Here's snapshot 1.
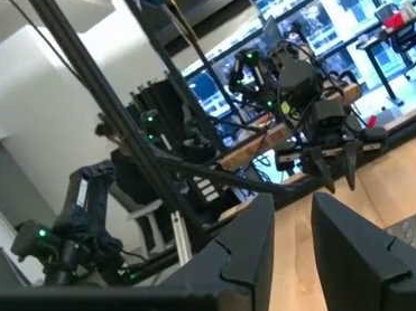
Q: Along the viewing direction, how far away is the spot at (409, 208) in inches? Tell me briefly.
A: Maybe 18.7in.
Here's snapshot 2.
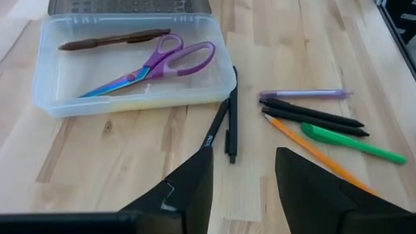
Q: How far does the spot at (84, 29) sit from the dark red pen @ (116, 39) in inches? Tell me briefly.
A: About 1.6in apart.
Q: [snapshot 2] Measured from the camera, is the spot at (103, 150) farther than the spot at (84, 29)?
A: No
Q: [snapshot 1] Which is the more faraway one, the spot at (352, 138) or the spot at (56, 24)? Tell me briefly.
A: Farther: the spot at (56, 24)
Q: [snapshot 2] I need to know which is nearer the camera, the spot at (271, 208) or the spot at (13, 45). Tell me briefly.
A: Going with the spot at (271, 208).
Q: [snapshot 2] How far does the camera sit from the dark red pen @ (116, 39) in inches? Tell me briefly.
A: 13.6in from the camera.
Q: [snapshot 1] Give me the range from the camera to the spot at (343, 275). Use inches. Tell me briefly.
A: About 3.0in.
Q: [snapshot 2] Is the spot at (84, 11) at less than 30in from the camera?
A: Yes
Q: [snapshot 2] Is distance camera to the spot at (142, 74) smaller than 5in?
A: No
